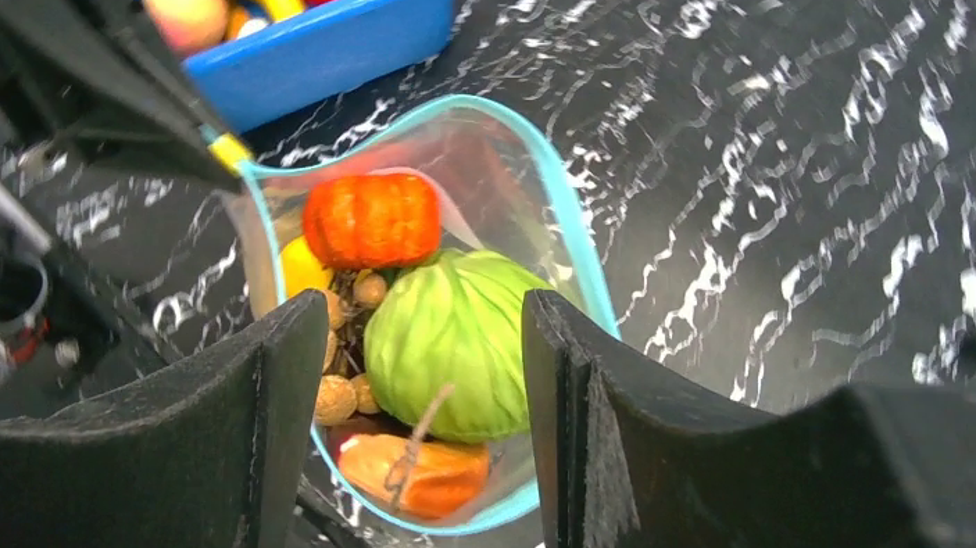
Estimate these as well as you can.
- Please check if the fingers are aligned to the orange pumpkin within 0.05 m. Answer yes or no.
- no
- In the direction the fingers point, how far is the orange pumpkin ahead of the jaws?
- approximately 0.101 m
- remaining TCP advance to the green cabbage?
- approximately 0.040 m
